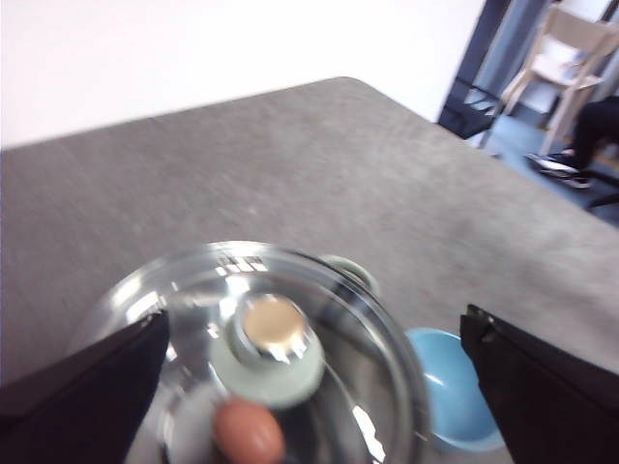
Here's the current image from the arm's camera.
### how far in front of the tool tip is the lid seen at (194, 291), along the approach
20.6 centimeters

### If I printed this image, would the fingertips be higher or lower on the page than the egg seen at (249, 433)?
higher

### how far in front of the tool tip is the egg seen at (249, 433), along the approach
13.4 centimeters

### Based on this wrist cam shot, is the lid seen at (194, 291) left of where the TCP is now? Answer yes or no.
yes

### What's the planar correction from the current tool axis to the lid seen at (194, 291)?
10.0 centimeters left; 10.0 centimeters down

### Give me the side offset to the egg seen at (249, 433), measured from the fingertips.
4.9 centimeters left

